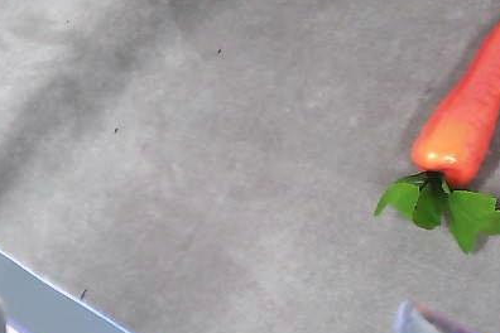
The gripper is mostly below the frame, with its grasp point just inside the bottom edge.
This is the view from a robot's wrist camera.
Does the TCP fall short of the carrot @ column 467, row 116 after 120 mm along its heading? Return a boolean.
True
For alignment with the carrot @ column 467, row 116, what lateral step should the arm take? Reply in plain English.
I'd say 163 mm to the right.
